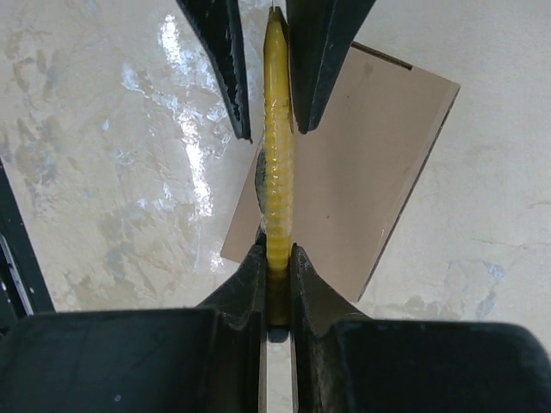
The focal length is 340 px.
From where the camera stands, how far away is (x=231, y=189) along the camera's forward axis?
317 mm

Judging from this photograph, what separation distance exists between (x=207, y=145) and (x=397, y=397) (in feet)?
0.98

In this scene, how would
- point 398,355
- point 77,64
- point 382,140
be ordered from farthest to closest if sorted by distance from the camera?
point 77,64 > point 382,140 > point 398,355

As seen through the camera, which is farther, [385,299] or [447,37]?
[385,299]

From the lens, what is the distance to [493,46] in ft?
0.92

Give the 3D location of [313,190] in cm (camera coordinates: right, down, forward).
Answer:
(2.6, -1.8, 28.1)

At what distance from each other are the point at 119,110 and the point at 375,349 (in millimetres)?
328

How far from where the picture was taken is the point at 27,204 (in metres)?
0.33

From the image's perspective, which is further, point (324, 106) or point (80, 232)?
point (80, 232)

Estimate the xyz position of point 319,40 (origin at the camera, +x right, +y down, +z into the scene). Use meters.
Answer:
(0.010, -0.045, 0.088)

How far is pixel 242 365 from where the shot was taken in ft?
0.17

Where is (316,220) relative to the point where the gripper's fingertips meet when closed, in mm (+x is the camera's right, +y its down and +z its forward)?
(30, -10, 138)

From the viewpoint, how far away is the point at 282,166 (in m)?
0.11

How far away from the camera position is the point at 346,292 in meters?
0.30

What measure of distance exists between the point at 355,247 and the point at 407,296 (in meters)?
0.10

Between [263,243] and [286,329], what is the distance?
0.03 meters

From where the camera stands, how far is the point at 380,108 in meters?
0.26

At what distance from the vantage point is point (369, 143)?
10.64 inches

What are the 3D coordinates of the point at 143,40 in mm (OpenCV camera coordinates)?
(-119, -146, 287)

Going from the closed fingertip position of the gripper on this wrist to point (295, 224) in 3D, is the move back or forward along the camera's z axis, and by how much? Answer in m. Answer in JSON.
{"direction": "forward", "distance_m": 0.140}

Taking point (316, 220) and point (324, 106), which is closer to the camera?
point (324, 106)

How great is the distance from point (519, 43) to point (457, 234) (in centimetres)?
17.1

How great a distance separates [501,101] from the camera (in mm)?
291

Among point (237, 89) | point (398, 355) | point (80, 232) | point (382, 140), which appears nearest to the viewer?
point (398, 355)

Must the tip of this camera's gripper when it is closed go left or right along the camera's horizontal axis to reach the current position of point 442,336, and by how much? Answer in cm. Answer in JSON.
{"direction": "right", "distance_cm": 1.7}

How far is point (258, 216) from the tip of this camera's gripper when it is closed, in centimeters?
14.1

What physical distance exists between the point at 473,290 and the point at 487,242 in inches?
2.02
